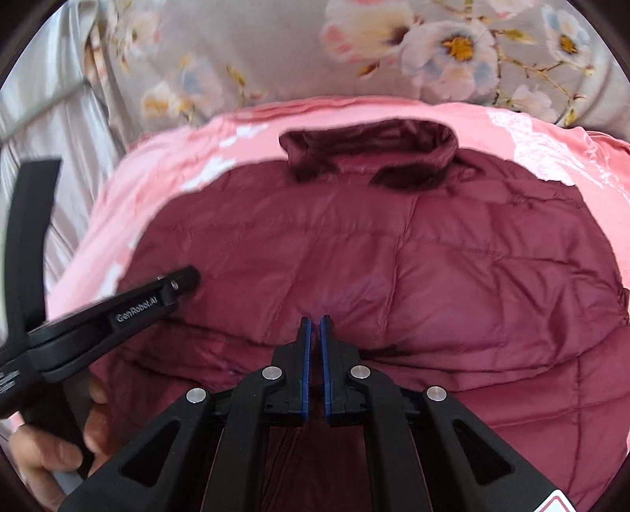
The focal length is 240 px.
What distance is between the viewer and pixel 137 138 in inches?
20.77

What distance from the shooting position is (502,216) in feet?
0.471

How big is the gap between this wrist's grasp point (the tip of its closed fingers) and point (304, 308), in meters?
0.016

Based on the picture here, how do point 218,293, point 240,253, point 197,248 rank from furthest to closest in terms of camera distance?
point 197,248, point 240,253, point 218,293

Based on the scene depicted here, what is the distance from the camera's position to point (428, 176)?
0.659 feet

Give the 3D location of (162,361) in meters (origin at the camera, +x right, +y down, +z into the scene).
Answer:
(-0.110, 0.069, 0.138)

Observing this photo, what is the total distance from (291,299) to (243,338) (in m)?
0.038

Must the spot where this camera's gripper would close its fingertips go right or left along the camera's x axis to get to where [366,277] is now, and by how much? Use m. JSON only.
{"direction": "right", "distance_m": 0.027}

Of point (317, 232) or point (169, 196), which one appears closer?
point (317, 232)

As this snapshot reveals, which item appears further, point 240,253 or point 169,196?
point 169,196

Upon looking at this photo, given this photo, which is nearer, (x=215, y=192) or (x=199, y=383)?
(x=199, y=383)

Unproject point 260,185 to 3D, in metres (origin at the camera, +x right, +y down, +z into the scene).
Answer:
(-0.069, -0.097, 0.282)

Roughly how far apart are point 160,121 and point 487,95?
84.4 cm

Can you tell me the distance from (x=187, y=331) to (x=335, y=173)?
20.5 cm

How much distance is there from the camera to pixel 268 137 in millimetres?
429

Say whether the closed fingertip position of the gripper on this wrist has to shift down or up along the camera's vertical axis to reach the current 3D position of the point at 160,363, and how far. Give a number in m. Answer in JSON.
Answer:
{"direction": "down", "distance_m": 0.034}

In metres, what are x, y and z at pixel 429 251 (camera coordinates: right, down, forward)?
(0.069, -0.008, 0.139)

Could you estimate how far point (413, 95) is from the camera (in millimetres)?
387

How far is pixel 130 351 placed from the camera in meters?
0.145

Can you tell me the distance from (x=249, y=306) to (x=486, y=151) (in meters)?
0.362

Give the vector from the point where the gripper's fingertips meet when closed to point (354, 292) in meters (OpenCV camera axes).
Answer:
(0.020, -0.021, 0.003)

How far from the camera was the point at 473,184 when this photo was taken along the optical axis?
7.06 inches

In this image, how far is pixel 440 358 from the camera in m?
0.109

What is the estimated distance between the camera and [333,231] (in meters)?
0.167

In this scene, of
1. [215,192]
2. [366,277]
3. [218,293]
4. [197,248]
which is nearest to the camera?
[366,277]

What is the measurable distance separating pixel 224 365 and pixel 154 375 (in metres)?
0.063

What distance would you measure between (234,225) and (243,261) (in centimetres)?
5.3
